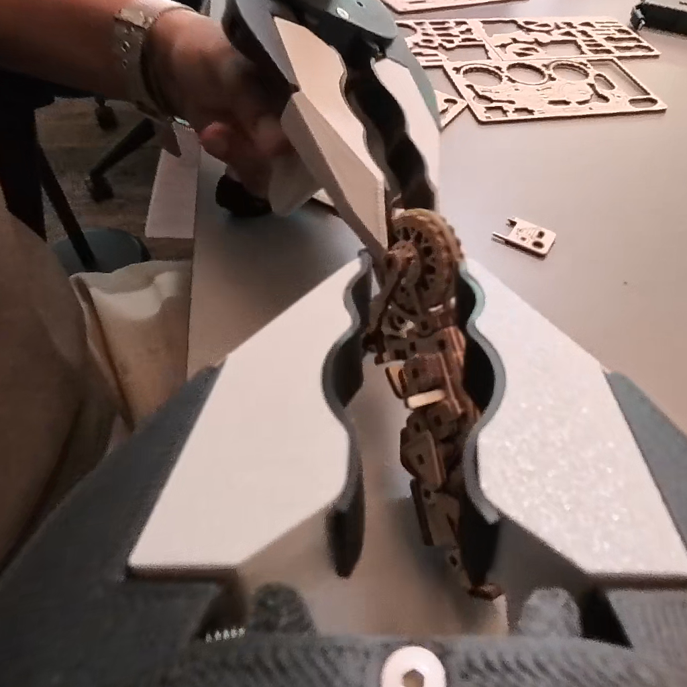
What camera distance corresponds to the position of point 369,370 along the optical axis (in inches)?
9.67

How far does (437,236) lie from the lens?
17.0 cm

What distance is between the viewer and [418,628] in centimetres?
18.1

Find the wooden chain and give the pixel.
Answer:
(434, 418)

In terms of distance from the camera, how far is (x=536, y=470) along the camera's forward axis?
74mm

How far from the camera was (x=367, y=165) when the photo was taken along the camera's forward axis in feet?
0.606

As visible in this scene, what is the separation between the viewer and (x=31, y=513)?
0.221 meters

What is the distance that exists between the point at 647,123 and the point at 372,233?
0.334 meters

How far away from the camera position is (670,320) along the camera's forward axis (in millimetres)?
261

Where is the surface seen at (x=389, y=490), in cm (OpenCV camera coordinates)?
(1.9, 5.5, 21.0)

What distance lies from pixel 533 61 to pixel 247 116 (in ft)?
1.088

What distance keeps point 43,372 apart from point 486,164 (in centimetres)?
27.5

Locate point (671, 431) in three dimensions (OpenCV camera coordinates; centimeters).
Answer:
(5.0, 1.3, 7.7)

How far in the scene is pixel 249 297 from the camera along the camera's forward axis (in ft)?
0.894
